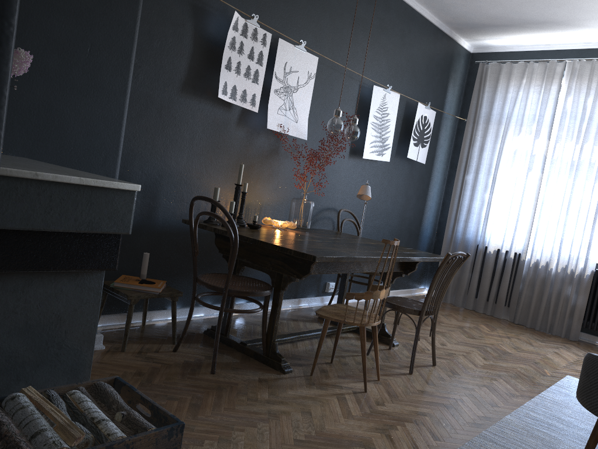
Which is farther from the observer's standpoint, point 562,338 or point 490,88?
point 490,88

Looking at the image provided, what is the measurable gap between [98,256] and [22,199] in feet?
1.04

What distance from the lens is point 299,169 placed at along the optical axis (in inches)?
168

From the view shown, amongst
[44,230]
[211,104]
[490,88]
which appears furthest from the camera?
[490,88]

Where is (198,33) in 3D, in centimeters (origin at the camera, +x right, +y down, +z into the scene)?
(-64, -127, 331)

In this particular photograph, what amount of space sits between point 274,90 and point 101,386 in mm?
2639

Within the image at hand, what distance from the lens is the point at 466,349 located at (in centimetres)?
413

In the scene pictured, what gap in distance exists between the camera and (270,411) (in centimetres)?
242

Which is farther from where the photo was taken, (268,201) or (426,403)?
(268,201)

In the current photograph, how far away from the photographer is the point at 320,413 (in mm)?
2496

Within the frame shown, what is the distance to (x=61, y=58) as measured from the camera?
242 centimetres

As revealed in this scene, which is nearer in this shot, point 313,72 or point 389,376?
point 389,376

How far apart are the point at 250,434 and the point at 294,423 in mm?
246

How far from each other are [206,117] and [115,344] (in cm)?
156

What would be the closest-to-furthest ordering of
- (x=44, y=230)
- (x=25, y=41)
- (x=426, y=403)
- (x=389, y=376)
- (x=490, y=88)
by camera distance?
(x=44, y=230) → (x=25, y=41) → (x=426, y=403) → (x=389, y=376) → (x=490, y=88)

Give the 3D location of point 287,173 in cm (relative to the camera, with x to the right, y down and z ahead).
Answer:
(-9, -48, 417)

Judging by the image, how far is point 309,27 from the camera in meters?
4.05

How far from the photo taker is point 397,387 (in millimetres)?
3023

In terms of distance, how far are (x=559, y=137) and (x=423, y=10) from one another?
1.90 metres

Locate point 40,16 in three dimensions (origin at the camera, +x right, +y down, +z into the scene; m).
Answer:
(-1.16, -0.97, 2.32)

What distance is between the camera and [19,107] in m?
2.33

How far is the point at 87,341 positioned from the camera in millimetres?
1759

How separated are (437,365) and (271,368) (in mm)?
1274
